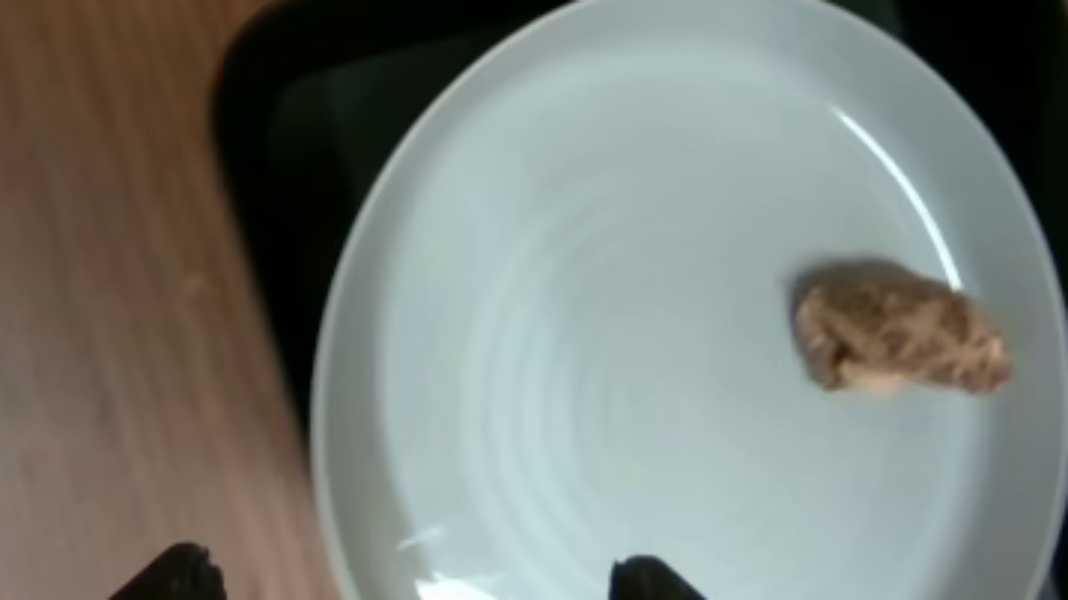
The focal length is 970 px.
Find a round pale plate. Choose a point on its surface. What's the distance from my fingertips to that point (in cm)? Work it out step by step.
Where the fingertips would meet: at (408, 593), depth ≈ 9.5 cm
Round pale plate: at (696, 144), depth ≈ 23.8 cm
Forward = object depth - fingertip depth = 23.8 - 9.5 = 14.3 cm
Right of the fingertips ≈ 6.9 cm
Down from the fingertips ≈ -6.0 cm
Distance = sqrt(forward^2 + right^2 + down^2) = sqrt(14.3^2 + 6.9^2 + (-6.0)^2) = 17.0 cm
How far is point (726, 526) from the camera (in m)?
0.244
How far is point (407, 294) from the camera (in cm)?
22.3
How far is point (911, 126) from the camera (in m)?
0.234
